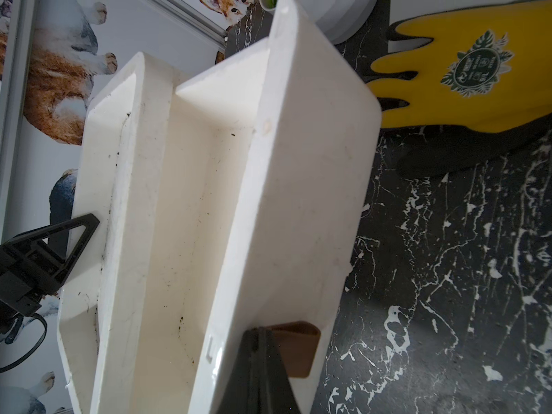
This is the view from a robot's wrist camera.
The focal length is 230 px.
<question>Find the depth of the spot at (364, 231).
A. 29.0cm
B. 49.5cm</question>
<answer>A.</answer>
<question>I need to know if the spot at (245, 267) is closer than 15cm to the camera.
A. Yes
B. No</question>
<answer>A.</answer>
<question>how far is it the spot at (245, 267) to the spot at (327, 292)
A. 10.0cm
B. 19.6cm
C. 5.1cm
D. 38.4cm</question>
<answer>C.</answer>
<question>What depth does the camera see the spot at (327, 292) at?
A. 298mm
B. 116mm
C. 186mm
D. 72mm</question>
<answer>B.</answer>
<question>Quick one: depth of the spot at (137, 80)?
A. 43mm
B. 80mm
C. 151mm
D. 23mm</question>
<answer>C.</answer>
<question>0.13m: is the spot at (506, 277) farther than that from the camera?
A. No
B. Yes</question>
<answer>B.</answer>
